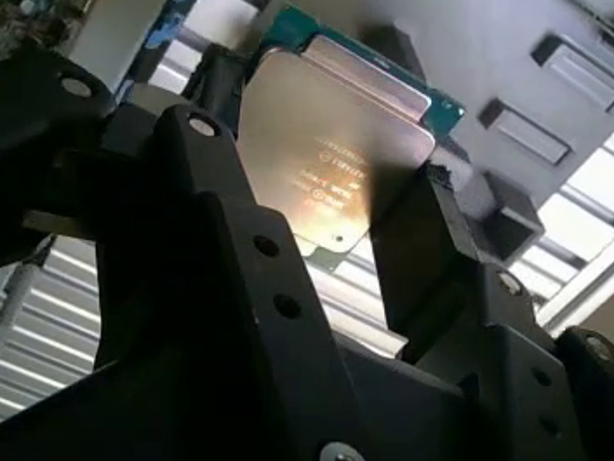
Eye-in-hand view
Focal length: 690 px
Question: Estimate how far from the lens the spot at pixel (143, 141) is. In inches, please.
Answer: 4 in

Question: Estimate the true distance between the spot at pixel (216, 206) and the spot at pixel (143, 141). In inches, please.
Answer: 1 in

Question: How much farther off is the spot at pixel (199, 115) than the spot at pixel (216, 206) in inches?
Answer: 1 in

